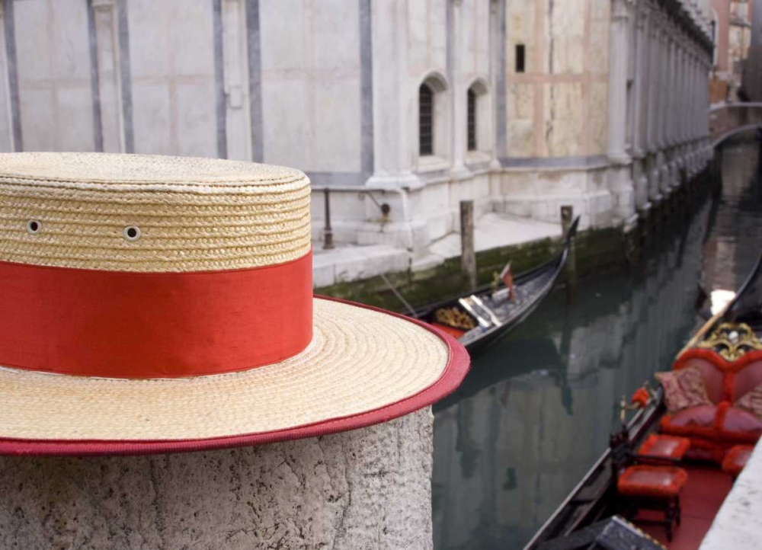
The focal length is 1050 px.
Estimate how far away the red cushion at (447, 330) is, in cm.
862.5
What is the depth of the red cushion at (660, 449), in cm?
484.0
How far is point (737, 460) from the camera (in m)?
4.633
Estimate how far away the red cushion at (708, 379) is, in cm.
530.9
